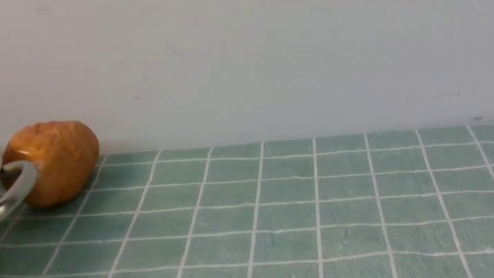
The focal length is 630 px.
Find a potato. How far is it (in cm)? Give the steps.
Location: (57, 144)
Endpoints: (35, 124), (76, 195)
Size in the image = √((76 − 35)² + (195 − 124)²) = 82 px
Real size ≈ 5.8 cm
Distance from the camera = focal length × real size / size in the image = 630 × 5.8 / 82 = 44.6 cm
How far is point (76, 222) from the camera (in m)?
0.447
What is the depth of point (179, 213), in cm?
44.6
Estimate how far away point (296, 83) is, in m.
0.504
